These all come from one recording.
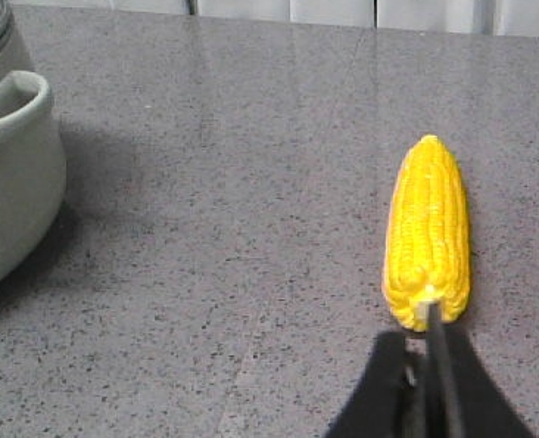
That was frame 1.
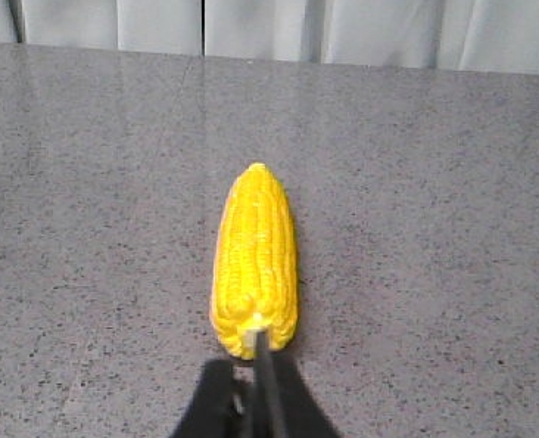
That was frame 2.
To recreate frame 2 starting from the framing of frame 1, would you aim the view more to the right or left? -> Right
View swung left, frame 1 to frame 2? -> No
